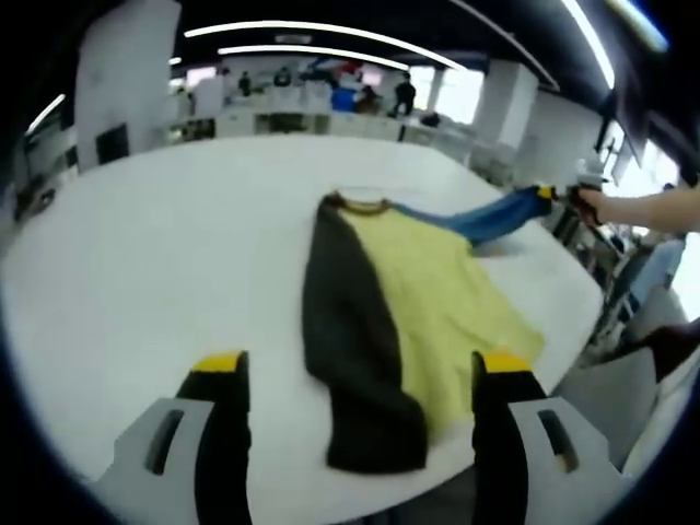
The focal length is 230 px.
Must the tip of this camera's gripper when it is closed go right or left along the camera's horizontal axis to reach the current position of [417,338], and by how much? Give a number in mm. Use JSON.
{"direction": "right", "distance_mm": 70}

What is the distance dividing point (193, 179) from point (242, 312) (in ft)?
1.550

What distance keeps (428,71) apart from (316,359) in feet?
28.082

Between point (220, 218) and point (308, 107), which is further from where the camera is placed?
point (308, 107)

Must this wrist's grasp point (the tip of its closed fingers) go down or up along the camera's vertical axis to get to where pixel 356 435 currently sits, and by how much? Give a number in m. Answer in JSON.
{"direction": "down", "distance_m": 0.109}

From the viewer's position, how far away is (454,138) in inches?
81.18

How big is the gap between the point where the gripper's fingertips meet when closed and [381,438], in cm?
11.8

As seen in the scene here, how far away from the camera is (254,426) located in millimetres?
153

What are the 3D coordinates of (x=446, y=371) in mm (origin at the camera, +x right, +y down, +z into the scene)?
(98, 128, 223)

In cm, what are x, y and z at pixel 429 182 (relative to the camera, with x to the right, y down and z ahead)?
(23.1, -24.2, 71.1)

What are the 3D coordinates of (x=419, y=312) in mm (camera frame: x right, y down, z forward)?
(77, 71, 284)

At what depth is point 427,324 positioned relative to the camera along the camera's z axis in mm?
272

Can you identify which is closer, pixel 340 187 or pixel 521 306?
pixel 521 306

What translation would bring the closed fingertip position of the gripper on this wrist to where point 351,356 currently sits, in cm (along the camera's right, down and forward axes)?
(-0.4, 4.6, 8.7)

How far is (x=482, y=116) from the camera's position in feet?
11.216

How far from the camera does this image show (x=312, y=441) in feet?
0.508

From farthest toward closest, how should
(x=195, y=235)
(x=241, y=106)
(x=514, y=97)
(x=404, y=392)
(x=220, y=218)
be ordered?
1. (x=514, y=97)
2. (x=241, y=106)
3. (x=220, y=218)
4. (x=195, y=235)
5. (x=404, y=392)

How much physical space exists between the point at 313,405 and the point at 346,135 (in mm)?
2456

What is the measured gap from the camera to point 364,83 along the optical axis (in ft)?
13.650

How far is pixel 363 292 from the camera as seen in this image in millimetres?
271

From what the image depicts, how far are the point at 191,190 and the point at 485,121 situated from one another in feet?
15.570

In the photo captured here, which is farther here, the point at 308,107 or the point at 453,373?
the point at 308,107

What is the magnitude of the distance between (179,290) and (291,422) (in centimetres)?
22.2

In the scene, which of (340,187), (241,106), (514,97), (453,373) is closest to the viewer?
(453,373)

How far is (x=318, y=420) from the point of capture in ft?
0.566

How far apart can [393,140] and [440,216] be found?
224.1 centimetres

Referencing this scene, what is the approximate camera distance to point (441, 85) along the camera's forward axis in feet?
17.808
